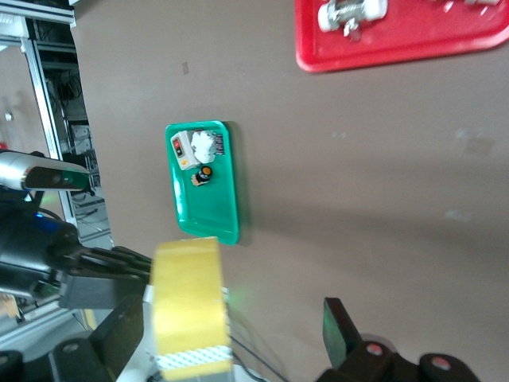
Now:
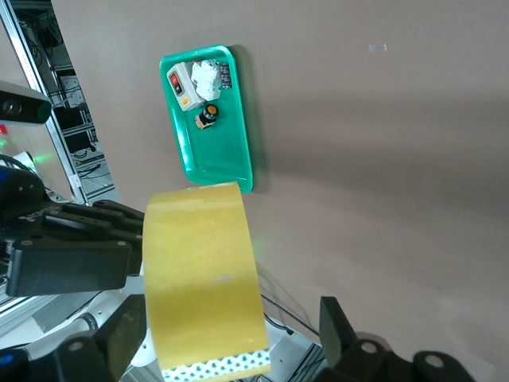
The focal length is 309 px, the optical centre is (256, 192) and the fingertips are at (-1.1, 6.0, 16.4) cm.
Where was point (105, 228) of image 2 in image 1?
[122, 265]
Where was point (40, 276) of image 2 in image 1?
[82, 295]
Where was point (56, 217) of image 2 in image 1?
[89, 256]
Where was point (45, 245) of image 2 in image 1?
[86, 274]
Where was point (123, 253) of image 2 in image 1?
[136, 283]
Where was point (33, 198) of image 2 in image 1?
[72, 242]
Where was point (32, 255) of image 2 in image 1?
[78, 280]
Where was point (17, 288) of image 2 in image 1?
[67, 302]
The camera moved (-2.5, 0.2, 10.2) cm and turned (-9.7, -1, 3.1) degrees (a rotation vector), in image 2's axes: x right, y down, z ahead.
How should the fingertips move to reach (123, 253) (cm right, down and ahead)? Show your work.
Match in image 1: (136, 283)
Lens distortion: small, but the point shifts too little to triangulate reliably
Estimated depth ≈ 19.3 cm
Right of the camera = (x - centre x) × depth / focal length = (123 - 256) × 19.3 / 309 = -8.3 cm
Down from the camera = (y - centre y) × depth / focal length = (253 - 192) × 19.3 / 309 = 3.8 cm
Offset = (right, down, depth) - fingertips = (-8.3, 3.8, 19.3) - (-1.1, 6.0, 16.4) = (-7.2, -2.2, 2.9) cm
Between the fingers? no
